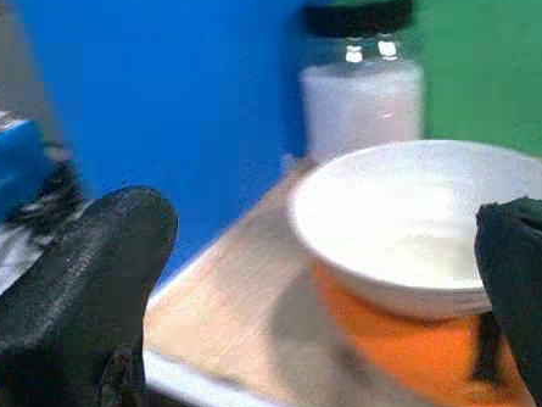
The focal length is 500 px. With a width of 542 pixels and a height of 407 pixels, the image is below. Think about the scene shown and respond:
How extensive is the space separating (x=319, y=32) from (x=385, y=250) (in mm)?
184

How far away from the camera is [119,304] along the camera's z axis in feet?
0.247

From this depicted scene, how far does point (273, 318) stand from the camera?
0.325 meters

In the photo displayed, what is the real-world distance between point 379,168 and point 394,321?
11.6 centimetres

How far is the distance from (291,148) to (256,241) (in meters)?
0.122

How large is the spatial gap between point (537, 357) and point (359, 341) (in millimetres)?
199

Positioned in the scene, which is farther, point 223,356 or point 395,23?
point 395,23

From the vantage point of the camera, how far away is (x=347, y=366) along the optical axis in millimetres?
286

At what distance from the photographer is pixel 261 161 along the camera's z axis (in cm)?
44.5

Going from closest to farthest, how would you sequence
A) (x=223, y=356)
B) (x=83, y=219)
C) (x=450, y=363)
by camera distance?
(x=83, y=219) → (x=450, y=363) → (x=223, y=356)

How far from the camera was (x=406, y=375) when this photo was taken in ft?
0.827

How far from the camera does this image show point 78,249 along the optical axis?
0.233ft

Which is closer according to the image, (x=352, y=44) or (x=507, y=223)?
(x=507, y=223)

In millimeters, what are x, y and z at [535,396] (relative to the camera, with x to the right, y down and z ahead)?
(42, 30, 79)

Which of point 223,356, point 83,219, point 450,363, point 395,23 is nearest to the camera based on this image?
point 83,219

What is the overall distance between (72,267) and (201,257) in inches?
12.92

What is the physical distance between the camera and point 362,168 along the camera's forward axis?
34.8 cm

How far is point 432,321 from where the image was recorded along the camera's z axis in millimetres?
268

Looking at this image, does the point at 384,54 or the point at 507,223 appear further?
the point at 384,54

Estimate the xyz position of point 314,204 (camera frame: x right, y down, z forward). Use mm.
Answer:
(29, 0, 326)

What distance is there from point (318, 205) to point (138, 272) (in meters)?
0.251

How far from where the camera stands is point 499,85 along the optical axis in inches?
17.17

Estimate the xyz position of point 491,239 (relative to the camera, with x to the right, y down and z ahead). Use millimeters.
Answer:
(42, 7, 93)
